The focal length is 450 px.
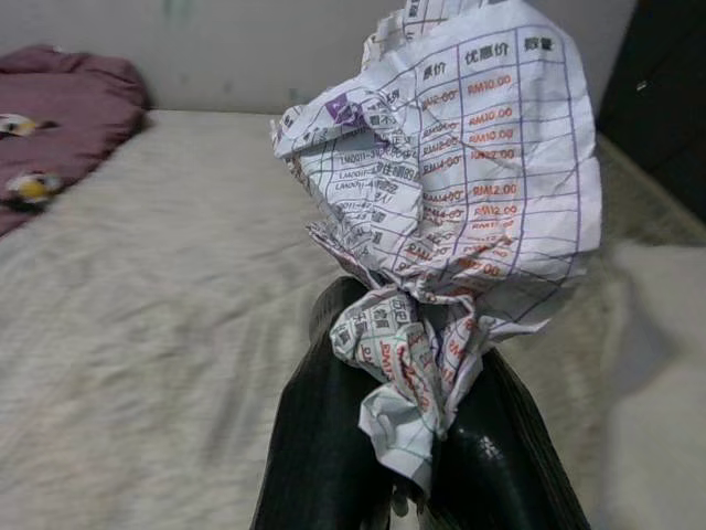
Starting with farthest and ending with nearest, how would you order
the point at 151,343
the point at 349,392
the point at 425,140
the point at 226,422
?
1. the point at 151,343
2. the point at 226,422
3. the point at 425,140
4. the point at 349,392

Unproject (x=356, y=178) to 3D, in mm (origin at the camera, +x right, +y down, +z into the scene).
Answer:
(1, -16, 87)

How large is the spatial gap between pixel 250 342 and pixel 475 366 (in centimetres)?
53.7

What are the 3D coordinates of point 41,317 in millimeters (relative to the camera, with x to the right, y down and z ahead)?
(-416, 75, 606)

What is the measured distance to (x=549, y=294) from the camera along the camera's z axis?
0.224 ft

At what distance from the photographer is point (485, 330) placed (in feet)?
0.222

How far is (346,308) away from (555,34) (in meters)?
0.055

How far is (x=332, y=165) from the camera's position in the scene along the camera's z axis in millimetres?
90

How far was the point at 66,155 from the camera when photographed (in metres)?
0.945

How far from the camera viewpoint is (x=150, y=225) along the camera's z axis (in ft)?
2.640

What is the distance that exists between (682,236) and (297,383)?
94.2cm

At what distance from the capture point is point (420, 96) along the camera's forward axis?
0.082 meters

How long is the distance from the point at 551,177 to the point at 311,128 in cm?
4.7

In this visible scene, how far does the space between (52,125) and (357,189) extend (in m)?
1.228

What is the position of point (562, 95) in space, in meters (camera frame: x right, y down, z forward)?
(0.033, -0.027, 0.072)

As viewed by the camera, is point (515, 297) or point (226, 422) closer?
point (515, 297)

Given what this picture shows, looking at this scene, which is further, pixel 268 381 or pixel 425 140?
pixel 268 381

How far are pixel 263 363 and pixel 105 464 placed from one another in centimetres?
18.5

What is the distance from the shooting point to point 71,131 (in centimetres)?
102.5

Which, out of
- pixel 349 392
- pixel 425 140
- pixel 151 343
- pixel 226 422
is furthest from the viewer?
pixel 151 343

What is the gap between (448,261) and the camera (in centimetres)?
6.9

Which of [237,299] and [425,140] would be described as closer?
[425,140]

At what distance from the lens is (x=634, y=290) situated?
0.518m
